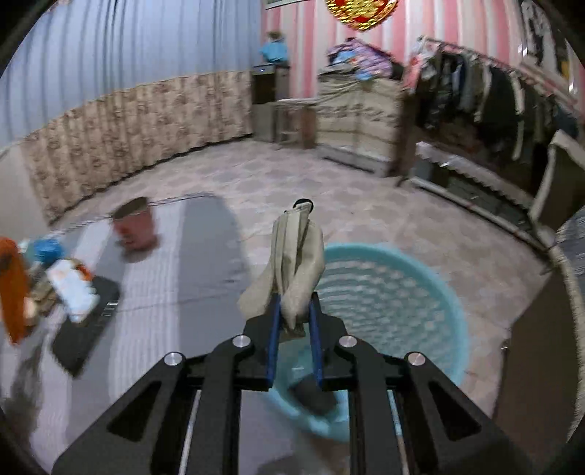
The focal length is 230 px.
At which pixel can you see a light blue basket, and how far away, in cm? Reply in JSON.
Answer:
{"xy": [387, 292], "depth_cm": 31.6}

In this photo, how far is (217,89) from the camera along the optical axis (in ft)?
7.056

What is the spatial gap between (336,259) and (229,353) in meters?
0.255

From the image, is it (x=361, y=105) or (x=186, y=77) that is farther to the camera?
(x=186, y=77)

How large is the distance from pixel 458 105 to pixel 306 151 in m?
1.640

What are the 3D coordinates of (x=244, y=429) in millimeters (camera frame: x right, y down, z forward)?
(-44, 166, 142)

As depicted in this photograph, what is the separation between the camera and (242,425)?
14.5cm

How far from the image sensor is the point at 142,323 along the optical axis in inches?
8.58

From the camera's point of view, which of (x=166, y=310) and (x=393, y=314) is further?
(x=393, y=314)

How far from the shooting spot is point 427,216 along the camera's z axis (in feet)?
4.425

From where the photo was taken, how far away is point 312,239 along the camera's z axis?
5.17 inches

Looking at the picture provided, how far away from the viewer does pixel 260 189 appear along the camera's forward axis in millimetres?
1557

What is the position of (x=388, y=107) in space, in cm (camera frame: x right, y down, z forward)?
(75.1, -105.1, 146.0)

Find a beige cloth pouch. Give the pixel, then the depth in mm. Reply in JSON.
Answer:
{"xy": [292, 251], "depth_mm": 123}

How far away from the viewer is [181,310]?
24.1 cm

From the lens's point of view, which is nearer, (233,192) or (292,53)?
(233,192)

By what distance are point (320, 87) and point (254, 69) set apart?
1.126m

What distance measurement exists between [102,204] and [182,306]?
2029mm

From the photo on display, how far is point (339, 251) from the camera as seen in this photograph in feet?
1.001
